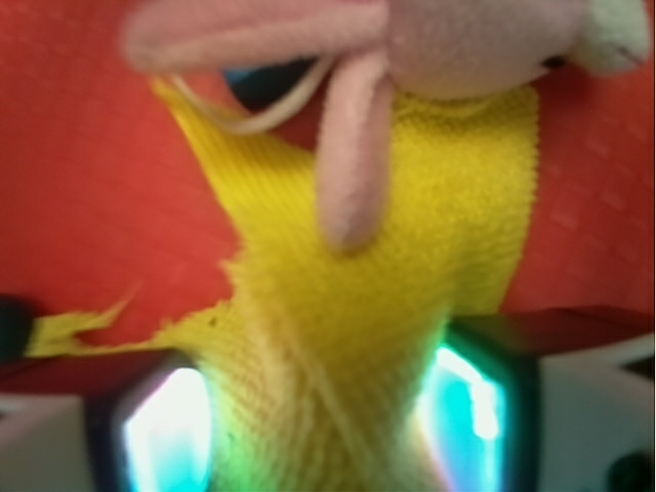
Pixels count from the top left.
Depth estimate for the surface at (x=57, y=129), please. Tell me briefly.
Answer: Close to 0.079 metres.
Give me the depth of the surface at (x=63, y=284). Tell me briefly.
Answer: Close to 0.080 metres.
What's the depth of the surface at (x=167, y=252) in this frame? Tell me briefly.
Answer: The surface at (x=167, y=252) sits about 0.078 metres away.
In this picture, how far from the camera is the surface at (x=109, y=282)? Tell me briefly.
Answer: Roughly 0.079 metres from the viewpoint.
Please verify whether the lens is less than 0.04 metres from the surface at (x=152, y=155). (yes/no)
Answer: No.
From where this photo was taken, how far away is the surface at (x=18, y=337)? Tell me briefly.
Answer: Around 0.073 metres.
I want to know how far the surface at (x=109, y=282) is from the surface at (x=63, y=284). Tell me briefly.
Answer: That's roughly 0.013 metres.
